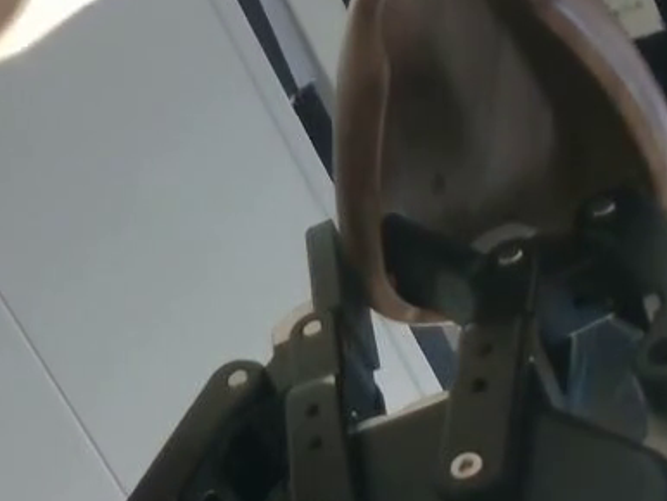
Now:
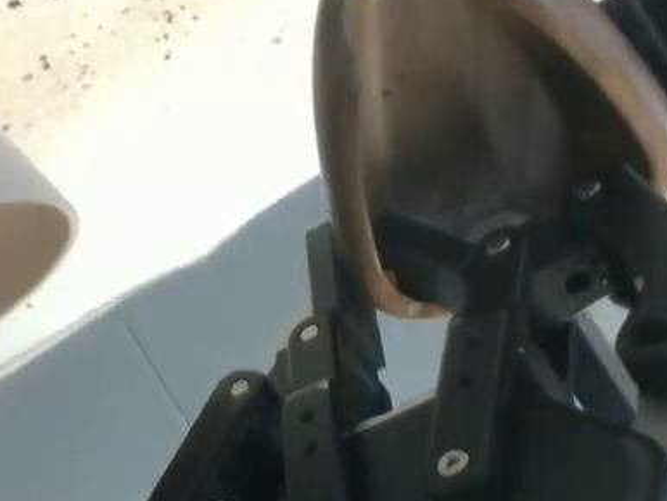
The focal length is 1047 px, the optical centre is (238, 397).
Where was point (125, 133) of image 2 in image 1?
out of view
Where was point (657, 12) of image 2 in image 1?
out of view
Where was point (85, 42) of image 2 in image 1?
out of view
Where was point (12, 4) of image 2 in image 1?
out of view
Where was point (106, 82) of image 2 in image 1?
out of view
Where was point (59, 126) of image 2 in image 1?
out of view
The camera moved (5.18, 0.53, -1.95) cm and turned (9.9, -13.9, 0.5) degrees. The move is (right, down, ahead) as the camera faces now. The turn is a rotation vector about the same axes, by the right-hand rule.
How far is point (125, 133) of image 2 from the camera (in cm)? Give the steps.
Match in image 1: out of view, so can't triangulate
Depth ≈ 40.9 cm
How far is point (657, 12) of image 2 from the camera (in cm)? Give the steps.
Match in image 1: out of view, so can't triangulate
Depth ≈ 218.0 cm
